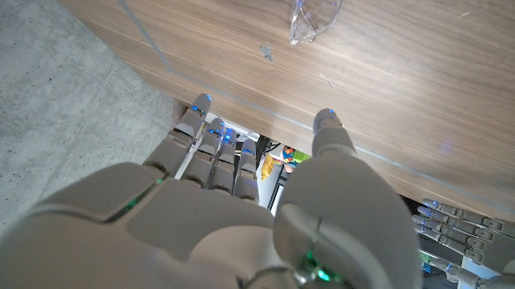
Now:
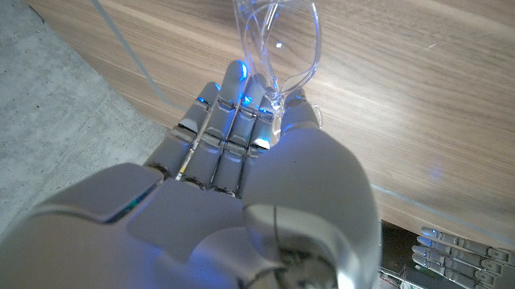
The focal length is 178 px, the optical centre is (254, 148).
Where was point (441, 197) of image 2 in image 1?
[450, 170]
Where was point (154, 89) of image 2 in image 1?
[161, 59]
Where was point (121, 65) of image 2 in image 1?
[125, 33]
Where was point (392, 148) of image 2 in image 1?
[406, 122]
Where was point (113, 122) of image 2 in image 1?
[122, 93]
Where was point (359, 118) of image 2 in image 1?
[374, 91]
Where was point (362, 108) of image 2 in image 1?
[379, 81]
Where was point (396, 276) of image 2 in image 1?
hidden
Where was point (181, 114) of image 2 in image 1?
[188, 85]
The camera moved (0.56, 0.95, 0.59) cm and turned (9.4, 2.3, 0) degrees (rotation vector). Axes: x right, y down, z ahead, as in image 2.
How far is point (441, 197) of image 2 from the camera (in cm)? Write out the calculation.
Match in image 1: (450, 170)
Lens distortion: small
Without the rotation = (450, 170) rotated by (-9.4, -2.3, 0) degrees = (441, 199)
Disparity in y = 199 − 197 = 2 px, too small to triangulate
Depth by eye ≈ 36.9 cm
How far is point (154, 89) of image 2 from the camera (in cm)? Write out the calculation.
Match in image 1: (161, 59)
Lens distortion: small, but non-square pixels can throw off triangulation
Depth by eye ≈ 46.6 cm
